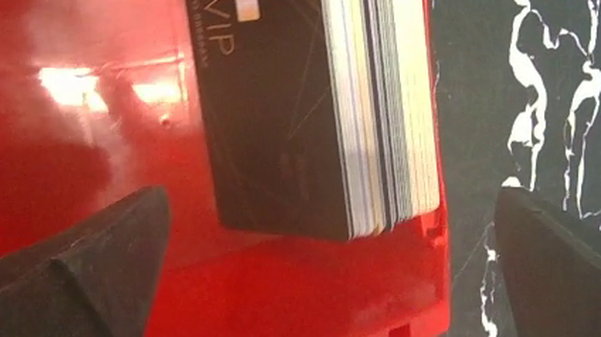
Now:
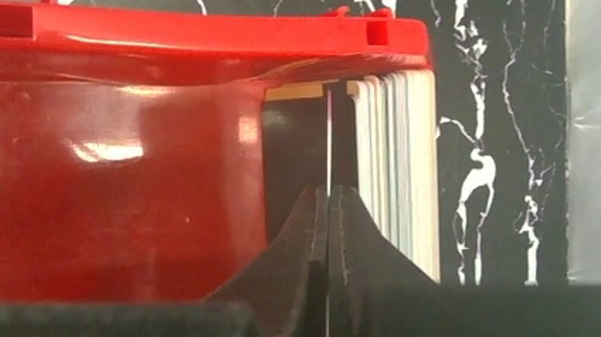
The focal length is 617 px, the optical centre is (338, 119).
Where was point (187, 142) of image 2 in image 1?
hidden
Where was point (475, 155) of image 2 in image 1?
[586, 67]
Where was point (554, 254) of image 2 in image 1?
out of view
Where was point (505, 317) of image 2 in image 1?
on the gripper
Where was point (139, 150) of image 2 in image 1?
hidden
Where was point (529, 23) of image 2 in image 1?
out of view
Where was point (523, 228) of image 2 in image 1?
out of view
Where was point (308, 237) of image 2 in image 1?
on the gripper
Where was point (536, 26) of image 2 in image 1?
out of view
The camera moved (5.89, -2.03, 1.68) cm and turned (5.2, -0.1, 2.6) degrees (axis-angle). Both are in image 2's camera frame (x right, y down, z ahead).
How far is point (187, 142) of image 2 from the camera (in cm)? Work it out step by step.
Same point in image 1: hidden, so can't triangulate
Estimated depth: about 21.2 cm
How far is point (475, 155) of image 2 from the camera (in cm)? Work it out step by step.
Same point in image 1: (586, 67)
Lens distortion: small
Corrected for the turn = (586, 67) rotated by (-5.2, 0.1, -2.6) degrees = (585, 112)
Parallax in x = 585 - 475 = 110 px
Pixels from centre = 585 - 338 = 247 px
Depth = (focal length * move right - pixels from centre * move ahead) / parallax = (617 * 5.89 - 247 * 1.68) / 110 = (3634.13 - 414.96) / 110 = 3219.17 / 110 = 29.3 cm
